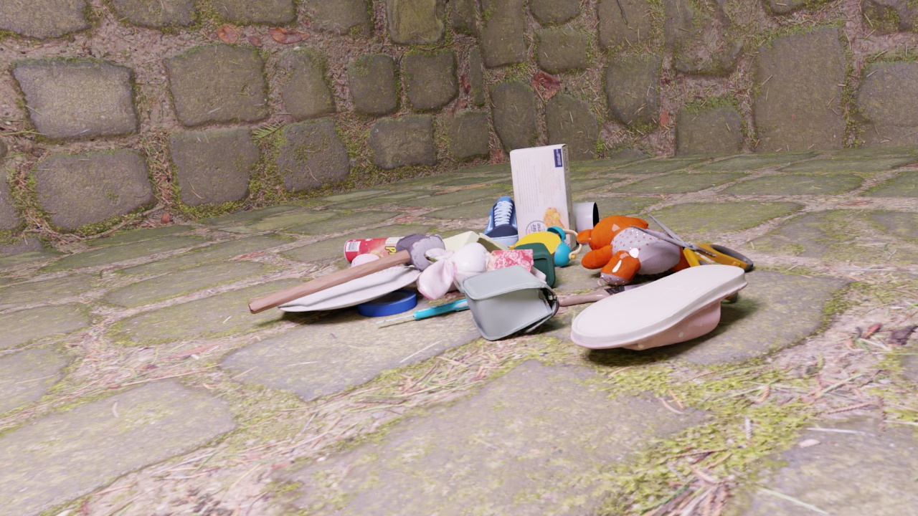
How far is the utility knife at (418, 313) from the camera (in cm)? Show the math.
Edge pixels: (377, 323), (467, 303)
Physical size across the view ≈ 13.5 cm
Apparent size = √((467 − 377)² + (323 − 303)²) = 92 px
Focal length ≈ 660 px
Distance = focal length × physical size / apparent size = 660 × 13.5 / 92 = 96.8 cm
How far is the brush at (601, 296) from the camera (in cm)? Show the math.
Edge pixels: (558, 303), (643, 285)
Physical size across the view ≈ 12.6 cm
Apparent size = √((643 − 558)² + (303 − 285)²) = 87 px
Distance = focal length × physical size / apparent size = 660 × 12.6 / 87 = 95.6 cm
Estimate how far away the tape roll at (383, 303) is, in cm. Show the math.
Edge pixels: (359, 313), (417, 297)
Physical size across the view ≈ 9.6 cm
Apparent size = √((417 − 359)² + (313 − 297)²) = 60 px
Distance = focal length × physical size / apparent size = 660 × 9.6 / 60 = 105.6 cm
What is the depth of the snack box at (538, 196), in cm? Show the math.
Edge pixels: (537, 146), (546, 229)
Physical size across the view ≈ 16.4 cm
Apparent size = √((546 − 537)² + (229 − 146)²) = 83 px
Distance = focal length × physical size / apparent size = 660 × 16.4 / 83 = 130.4 cm
